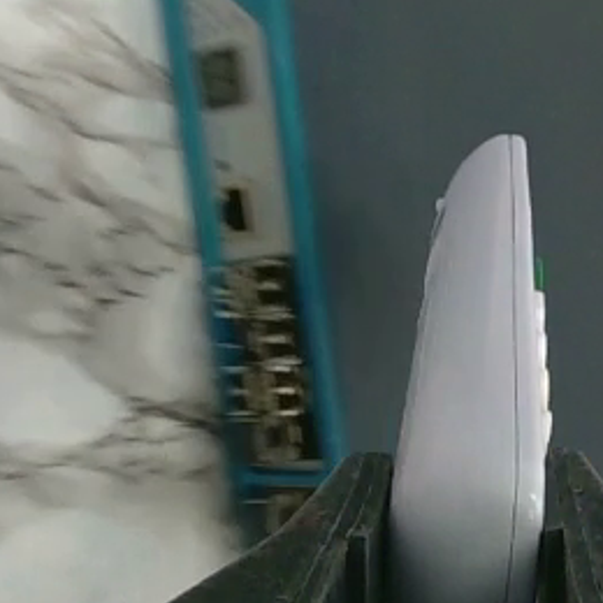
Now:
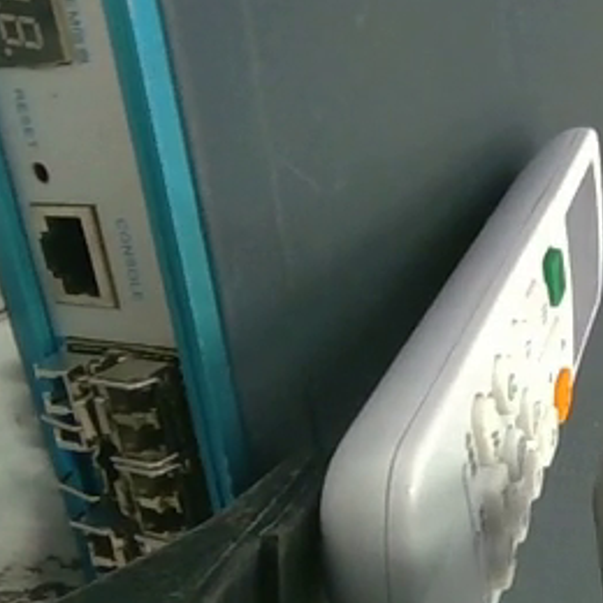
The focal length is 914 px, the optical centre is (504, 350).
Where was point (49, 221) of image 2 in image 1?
[224, 191]
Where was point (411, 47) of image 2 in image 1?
[427, 119]
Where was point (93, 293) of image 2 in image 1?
[246, 229]
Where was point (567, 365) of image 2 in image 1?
[527, 308]
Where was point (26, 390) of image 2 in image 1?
[206, 299]
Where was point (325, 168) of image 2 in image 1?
[375, 171]
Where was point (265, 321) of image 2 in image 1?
[339, 242]
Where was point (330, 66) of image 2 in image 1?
[378, 117]
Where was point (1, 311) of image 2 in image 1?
[192, 249]
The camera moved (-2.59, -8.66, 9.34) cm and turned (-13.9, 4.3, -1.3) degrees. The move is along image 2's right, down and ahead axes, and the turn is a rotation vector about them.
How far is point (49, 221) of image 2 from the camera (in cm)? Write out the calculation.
Same point in image 1: (224, 191)
Lens distortion: small
Corrected for the turn = (224, 191) rotated by (13.9, -4.3, 1.3) degrees = (128, -69)
Disparity in y = -69 - 221 = -290 px
Pixels from centre = -69 - 350 = -419 px
Depth = (focal length * move down - pixels from centre * move ahead) / disparity = (914 * (-8.66) - (-419) * 9.34) / (-290) = (-7915.24 - (-3913.46)) / (-290) = -4001.78 / (-290) = 13.8 cm
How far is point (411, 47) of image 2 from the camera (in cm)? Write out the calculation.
Same point in image 1: (427, 119)
Lens distortion: small
Corrected for the turn = (427, 119) rotated by (13.9, -4.3, 1.3) degrees = (354, -144)
Disparity in y = -144 - 47 = -191 px
Pixels from centre = -144 - 350 = -494 px
Depth = (focal length * move down - pixels from centre * move ahead) / disparity = (914 * (-8.66) - (-494) * 9.34) / (-191) = (-7915.24 - (-4613.96)) / (-191) = -3301.28 / (-191) = 17.3 cm
